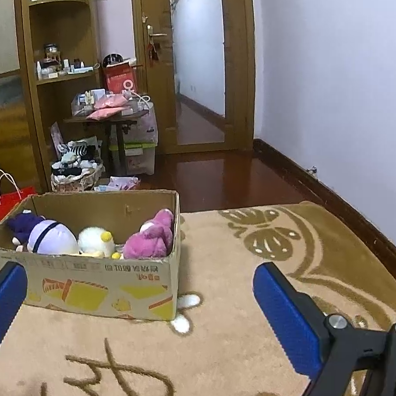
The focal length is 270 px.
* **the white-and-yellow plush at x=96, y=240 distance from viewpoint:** 37 centimetres.
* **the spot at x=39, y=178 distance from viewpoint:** 132 centimetres.
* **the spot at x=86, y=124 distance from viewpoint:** 126 centimetres.
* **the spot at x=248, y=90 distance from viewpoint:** 200 centimetres.
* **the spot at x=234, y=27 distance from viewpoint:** 175 centimetres.
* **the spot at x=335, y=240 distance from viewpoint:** 48 centimetres.
